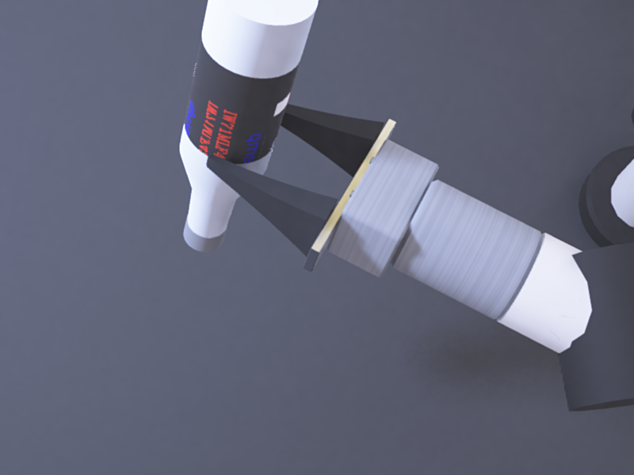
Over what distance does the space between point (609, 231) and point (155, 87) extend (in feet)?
1.555

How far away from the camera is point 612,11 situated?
1024mm

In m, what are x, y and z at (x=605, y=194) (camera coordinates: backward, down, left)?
(-0.936, -0.041, -0.276)

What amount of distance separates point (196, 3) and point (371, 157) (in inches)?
18.39

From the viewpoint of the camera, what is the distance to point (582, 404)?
1.914 ft

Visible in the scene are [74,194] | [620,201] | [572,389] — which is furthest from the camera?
[74,194]

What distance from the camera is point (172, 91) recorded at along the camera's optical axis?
3.285 ft

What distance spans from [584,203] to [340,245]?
1.370ft

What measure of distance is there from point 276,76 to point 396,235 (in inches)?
4.64

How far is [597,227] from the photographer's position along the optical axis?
93.1cm

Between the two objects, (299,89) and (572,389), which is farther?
(299,89)

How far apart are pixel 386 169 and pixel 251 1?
0.467 ft

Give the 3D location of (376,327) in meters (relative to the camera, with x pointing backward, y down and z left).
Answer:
(-0.938, 0.086, -0.058)

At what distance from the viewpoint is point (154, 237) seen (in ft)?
3.153

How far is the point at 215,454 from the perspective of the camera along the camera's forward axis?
0.907 m

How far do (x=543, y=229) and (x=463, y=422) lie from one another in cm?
20.7

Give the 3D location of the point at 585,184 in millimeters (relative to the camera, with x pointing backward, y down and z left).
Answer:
(-953, -51, -262)

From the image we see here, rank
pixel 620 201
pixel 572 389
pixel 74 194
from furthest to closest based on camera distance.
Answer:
pixel 74 194 → pixel 620 201 → pixel 572 389

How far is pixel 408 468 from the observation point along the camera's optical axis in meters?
0.904

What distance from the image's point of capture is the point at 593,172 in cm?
94.4

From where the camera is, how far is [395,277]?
95.1cm

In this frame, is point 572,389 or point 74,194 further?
point 74,194
